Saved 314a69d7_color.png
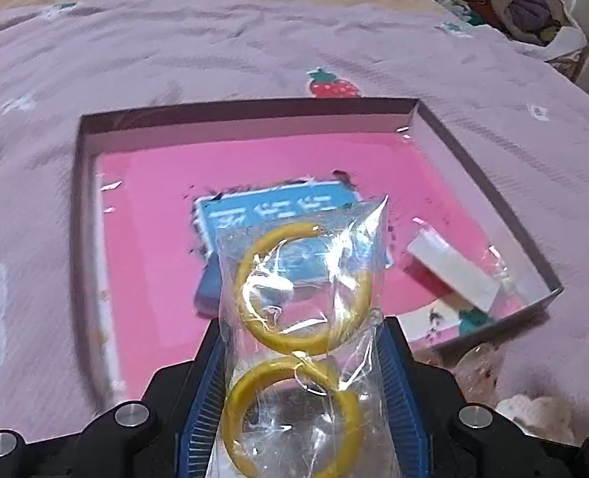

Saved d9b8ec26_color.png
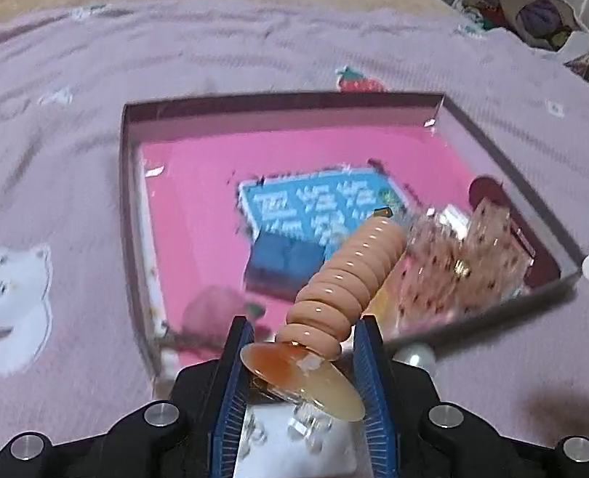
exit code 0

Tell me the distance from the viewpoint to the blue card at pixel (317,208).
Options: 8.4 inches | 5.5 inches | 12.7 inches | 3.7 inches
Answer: 12.7 inches
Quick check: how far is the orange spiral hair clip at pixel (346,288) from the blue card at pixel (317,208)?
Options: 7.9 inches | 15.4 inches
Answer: 7.9 inches
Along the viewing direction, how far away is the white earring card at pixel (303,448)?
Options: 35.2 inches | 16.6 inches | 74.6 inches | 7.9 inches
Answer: 7.9 inches
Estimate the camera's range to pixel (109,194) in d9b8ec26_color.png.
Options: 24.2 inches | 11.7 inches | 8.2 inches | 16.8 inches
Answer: 11.7 inches
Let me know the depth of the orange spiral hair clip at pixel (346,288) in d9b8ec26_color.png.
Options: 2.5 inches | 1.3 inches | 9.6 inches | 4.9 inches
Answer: 4.9 inches
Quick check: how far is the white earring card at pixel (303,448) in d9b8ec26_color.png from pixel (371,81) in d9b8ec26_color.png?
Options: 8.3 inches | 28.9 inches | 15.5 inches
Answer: 15.5 inches
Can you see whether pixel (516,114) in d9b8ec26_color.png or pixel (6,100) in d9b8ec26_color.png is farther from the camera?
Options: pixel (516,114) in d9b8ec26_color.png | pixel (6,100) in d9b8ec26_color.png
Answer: pixel (516,114) in d9b8ec26_color.png
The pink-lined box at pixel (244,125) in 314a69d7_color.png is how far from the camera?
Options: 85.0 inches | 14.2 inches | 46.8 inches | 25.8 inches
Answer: 14.2 inches
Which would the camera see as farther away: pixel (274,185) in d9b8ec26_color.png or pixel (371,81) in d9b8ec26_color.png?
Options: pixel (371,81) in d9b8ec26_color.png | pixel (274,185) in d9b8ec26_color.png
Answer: pixel (371,81) in d9b8ec26_color.png
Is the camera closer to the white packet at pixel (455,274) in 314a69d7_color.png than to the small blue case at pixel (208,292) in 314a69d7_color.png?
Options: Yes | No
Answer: No
